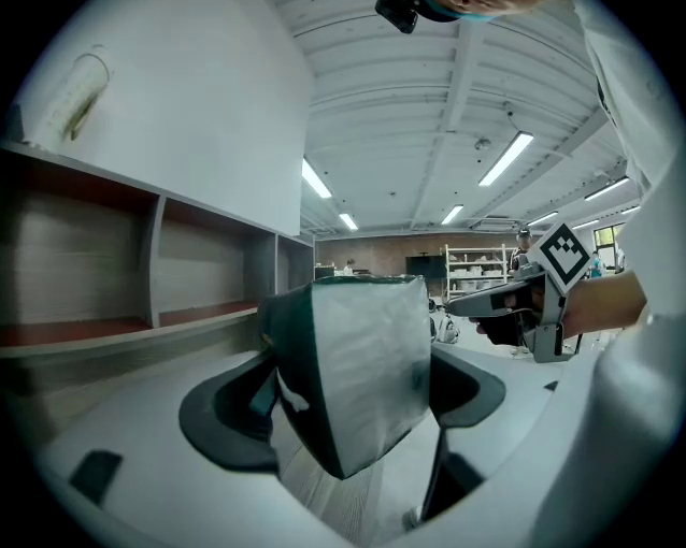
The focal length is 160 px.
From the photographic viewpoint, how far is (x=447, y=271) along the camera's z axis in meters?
4.434

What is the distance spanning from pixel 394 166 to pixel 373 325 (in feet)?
9.594

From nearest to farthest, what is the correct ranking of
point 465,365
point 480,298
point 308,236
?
point 465,365 < point 480,298 < point 308,236

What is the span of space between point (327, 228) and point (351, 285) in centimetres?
520.6

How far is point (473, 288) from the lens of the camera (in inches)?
160.48

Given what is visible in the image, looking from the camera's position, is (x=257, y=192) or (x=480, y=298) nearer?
(x=480, y=298)

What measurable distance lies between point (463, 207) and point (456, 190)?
3.616 feet

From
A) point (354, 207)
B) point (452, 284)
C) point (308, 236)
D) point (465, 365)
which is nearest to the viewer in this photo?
point (465, 365)

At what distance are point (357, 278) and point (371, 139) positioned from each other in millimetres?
2417

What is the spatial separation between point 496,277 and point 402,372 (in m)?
6.011

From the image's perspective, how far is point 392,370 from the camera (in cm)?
7.6

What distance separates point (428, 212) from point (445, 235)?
4.094ft

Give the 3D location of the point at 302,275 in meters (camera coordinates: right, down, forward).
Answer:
(-0.181, 0.007, 0.718)

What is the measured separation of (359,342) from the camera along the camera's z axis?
7.3 centimetres

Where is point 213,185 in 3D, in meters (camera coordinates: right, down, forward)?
(-0.366, -0.249, 0.352)

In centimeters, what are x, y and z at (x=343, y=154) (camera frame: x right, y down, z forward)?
(0.3, -173.2, 202.2)

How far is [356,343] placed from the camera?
0.237 feet

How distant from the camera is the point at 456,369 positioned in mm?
67

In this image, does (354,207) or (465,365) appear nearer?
(465,365)

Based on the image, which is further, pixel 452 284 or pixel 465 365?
pixel 452 284

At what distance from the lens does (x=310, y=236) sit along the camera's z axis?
71.6 cm

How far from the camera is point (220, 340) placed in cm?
38.1

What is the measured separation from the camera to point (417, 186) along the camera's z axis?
283.3cm
